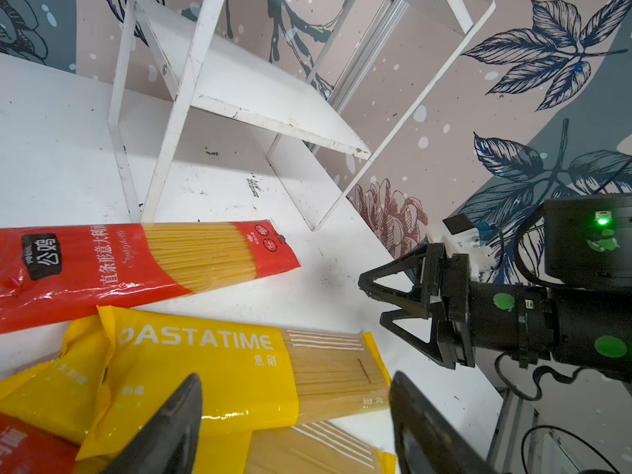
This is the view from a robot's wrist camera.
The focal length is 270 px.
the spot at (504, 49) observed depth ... 0.519 m
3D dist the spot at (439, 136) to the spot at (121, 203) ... 0.608 m
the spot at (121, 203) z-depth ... 0.289 m
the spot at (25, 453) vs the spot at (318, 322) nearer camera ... the spot at (25, 453)
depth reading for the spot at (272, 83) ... 0.344 m
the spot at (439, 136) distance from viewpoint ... 0.605 m
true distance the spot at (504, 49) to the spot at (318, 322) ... 0.575 m
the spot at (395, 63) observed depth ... 0.657 m
